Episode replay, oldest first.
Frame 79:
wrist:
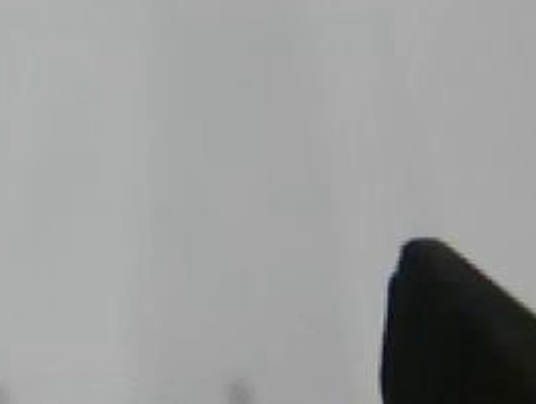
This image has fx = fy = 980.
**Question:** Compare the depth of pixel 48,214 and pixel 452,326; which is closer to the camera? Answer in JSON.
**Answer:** {"answer": "pixel 452,326"}

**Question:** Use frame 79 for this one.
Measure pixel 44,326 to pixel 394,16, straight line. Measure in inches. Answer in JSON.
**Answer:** {"answer_in": 7.2}

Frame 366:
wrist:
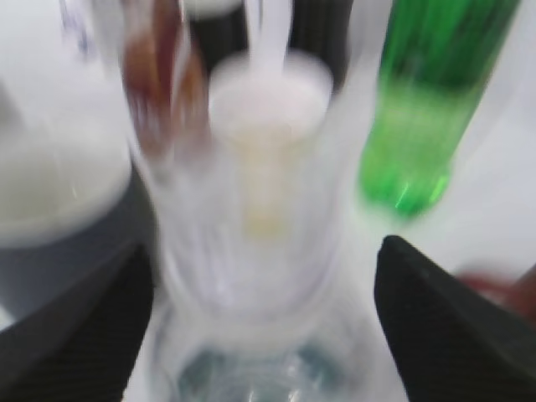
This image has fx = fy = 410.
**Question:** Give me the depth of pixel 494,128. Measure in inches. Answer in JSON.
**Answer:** {"answer_in": 15.8}

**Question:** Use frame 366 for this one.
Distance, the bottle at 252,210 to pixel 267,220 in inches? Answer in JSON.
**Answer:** {"answer_in": 0.6}

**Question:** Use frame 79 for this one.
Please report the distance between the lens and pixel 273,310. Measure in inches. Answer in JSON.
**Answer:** {"answer_in": 12.7}

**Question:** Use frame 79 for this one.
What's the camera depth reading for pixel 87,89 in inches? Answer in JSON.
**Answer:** {"answer_in": 14.2}

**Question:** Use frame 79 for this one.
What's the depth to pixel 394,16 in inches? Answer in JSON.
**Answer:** {"answer_in": 15.4}

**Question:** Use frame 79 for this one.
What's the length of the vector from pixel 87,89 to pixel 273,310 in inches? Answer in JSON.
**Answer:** {"answer_in": 4.3}

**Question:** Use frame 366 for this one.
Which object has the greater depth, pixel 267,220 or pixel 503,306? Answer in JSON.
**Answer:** {"answer": "pixel 267,220"}

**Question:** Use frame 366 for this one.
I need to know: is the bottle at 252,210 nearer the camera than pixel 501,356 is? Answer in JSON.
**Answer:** {"answer": false}

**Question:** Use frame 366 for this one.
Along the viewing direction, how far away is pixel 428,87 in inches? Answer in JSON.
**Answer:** {"answer_in": 8.7}

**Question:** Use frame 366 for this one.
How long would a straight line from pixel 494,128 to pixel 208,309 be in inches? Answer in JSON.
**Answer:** {"answer_in": 12.6}

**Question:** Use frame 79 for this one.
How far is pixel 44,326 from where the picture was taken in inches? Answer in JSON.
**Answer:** {"answer_in": 12.3}

